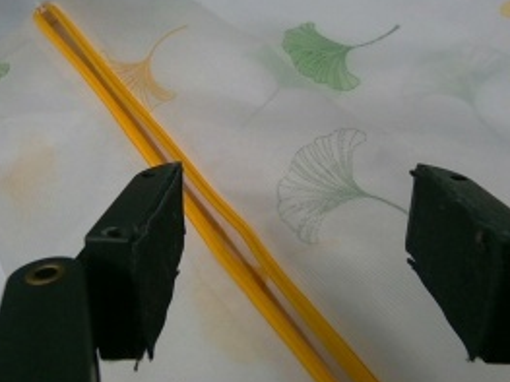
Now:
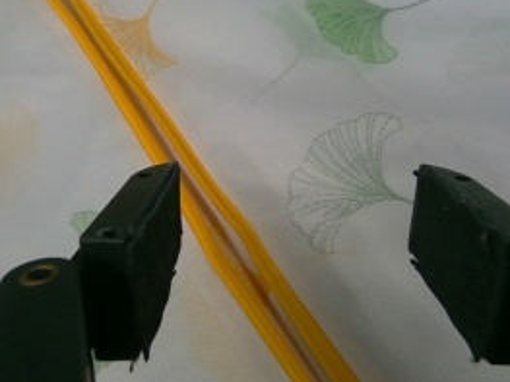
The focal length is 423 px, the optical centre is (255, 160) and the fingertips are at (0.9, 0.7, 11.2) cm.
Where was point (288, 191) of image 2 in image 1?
[277, 195]
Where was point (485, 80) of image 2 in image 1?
[431, 100]
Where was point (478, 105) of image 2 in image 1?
[426, 119]
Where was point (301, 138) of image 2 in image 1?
[285, 152]
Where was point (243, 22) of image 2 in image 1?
[230, 61]
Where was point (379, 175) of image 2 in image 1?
[350, 178]
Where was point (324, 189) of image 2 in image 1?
[307, 192]
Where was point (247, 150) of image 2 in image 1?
[240, 164]
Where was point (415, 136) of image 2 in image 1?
[378, 146]
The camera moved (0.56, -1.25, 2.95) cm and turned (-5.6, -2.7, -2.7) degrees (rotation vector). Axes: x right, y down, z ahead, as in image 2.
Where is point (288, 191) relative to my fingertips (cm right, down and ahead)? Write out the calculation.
Same point in image 1: (277, 195)
Lens distortion: small
Without the rotation = (277, 195) rotated by (5.6, 2.7, 2.7) degrees = (296, 155)
Shift in y = 155 - 191 = -36 px
Pixels from centre = 155 - 160 = -5 px
Depth = (focal length * move down - pixels from centre * move ahead) / shift = (423 * (-1.25) - (-5) * 2.95) / (-36) = (-528.75 - (-14.75)) / (-36) = -514 / (-36) = 14.3 cm
Right of the camera = (x - centre x) * depth / focal length = (288 - 255) * 14.3 / 423 = 1.1 cm
Down from the camera = (y - centre y) * depth / focal length = (191 - 160) * 14.3 / 423 = 1.0 cm
From the fingertips = (right, down, depth) - fingertips = (1.1, 1.0, 14.3) - (0.9, 0.7, 11.2) = (0.2, 0.3, 3.1) cm
Between the fingers? no
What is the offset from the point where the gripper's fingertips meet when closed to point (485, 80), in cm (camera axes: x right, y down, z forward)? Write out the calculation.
Same point in image 1: (431, 100)
Lens distortion: small
Without the rotation = (431, 100) rotated by (5.6, 2.7, 2.7) degrees = (462, 65)
Shift in x = 462 - 485 = -23 px
Pixels from centre = 462 - 255 = 207 px
Depth = (focal length * move right - pixels from centre * move ahead) / shift = (423 * 0.56 - 207 * 2.95) / (-23) = (236.88 - 610.65) / (-23) = -373.77 / (-23) = 16.3 cm
Right of the camera = (x - centre x) * depth / focal length = (485 - 255) * 16.3 / 423 = 8.9 cm
Down from the camera = (y - centre y) * depth / focal length = (80 - 160) * 16.3 / 423 = -3.1 cm
From the fingertips = (right, down, depth) - fingertips = (8.9, -3.1, 16.3) - (0.9, 0.7, 11.2) = (8.0, -3.8, 5.1) cm
Between the fingers? no
